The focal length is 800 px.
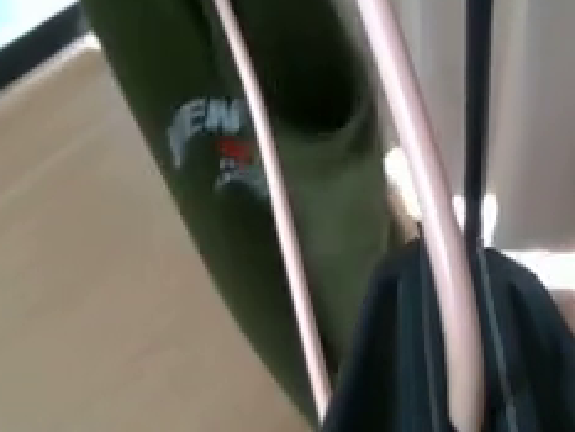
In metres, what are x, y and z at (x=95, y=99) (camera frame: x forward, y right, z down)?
(1.678, -0.371, -0.223)

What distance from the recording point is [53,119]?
167.7cm

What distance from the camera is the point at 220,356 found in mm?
1272

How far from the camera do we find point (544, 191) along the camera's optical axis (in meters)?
1.106

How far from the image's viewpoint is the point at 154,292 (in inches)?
54.32

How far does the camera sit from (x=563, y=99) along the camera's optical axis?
0.950 meters

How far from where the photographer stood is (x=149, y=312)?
4.454 feet

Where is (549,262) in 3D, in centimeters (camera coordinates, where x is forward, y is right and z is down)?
(120.8, 40.5, 7.1)

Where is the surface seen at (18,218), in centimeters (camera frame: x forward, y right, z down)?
(155.6, -48.7, 0.9)

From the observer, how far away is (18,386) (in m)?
1.331

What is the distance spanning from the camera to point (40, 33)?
180.1 centimetres

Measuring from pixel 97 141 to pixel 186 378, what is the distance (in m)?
0.562

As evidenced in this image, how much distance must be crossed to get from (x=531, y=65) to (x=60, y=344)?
0.875 m

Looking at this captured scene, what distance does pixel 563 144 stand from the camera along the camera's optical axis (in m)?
1.016
